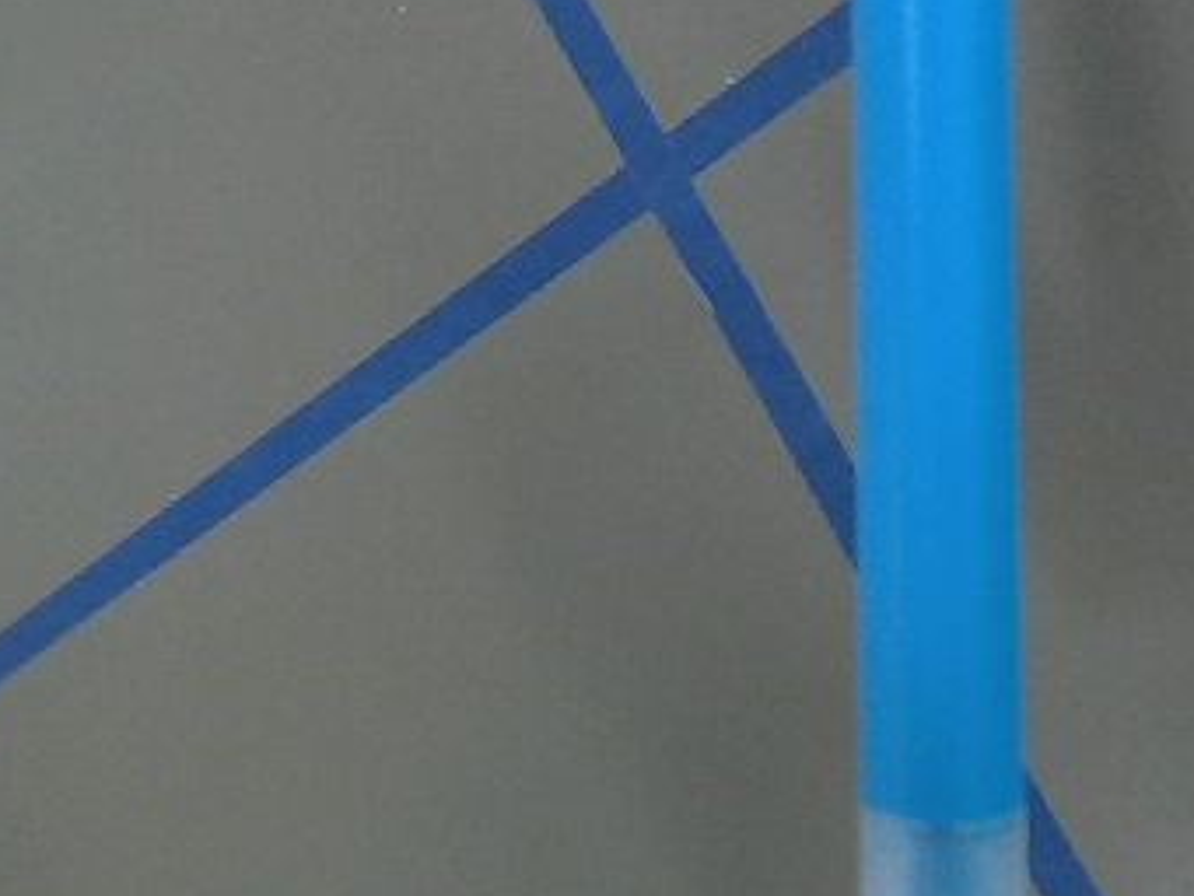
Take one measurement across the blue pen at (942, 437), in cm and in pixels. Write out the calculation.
Real size ≈ 1.4 cm
Opposite edges: (859, 439), (1017, 436)
Size in the image = √((1017 − 859)² + (439 − 436)²) = 158 px
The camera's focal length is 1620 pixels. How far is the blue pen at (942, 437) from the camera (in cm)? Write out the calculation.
Depth = focal length × real size ÷ size in the image = 1620 × 1.4 ÷ 158 = 14.4 cm
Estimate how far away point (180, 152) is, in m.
0.359
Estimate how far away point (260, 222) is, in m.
0.351
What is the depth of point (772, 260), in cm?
30.4
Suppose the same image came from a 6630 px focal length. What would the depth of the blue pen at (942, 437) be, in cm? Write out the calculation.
Depth = focal length × real size ÷ size in the image = 6630 × 1.4 ÷ 158 = 58.7 cm
